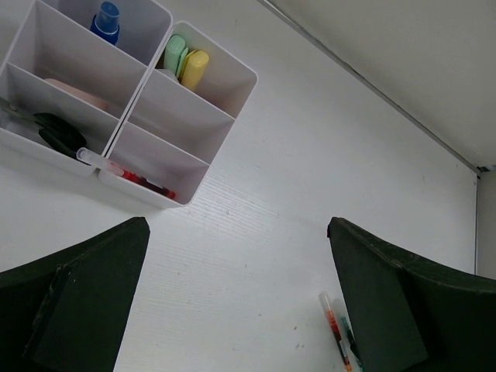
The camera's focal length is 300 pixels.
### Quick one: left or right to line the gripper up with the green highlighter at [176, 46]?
left

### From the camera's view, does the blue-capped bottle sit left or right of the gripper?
left

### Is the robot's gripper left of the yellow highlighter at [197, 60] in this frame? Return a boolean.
false

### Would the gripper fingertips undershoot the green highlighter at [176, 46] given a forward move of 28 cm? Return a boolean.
false

